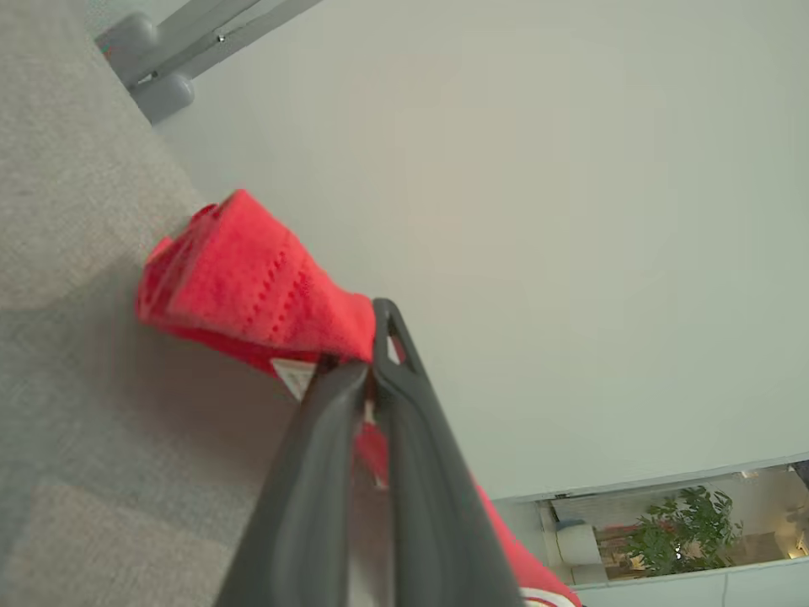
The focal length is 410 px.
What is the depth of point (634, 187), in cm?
45.9
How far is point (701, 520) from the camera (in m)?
3.385
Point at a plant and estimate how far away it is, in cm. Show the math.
Location: (685, 536)
Edge pixels: (629, 536), (741, 523)
Apparent size = √((741 − 629)² + (536 − 523)²) = 113 px
Real size ≈ 91.3 cm
Depth = focal length × real size / apparent size = 410 × 91.3 / 113 = 331.3 cm
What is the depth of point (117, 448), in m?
0.135
